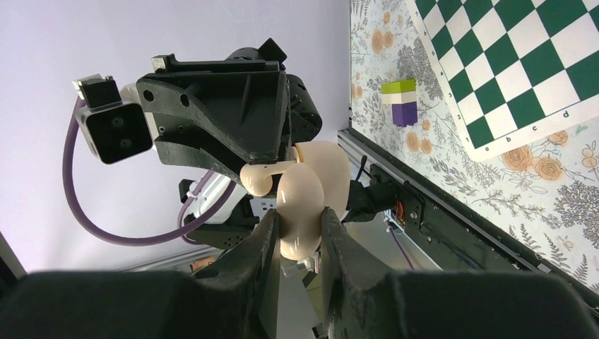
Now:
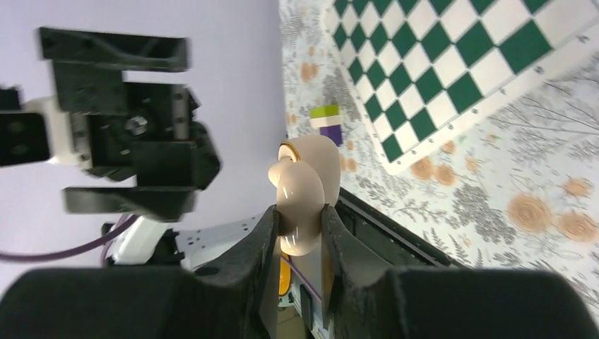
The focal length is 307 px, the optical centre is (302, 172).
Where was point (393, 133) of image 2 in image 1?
[484, 116]
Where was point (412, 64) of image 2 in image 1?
[520, 37]
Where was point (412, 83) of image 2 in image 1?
[518, 60]
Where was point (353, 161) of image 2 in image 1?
[428, 142]
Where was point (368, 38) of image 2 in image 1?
[461, 4]
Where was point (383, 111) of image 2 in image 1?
[473, 90]
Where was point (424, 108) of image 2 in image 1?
[530, 90]
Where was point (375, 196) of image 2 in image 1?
[452, 182]
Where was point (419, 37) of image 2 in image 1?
[535, 4]
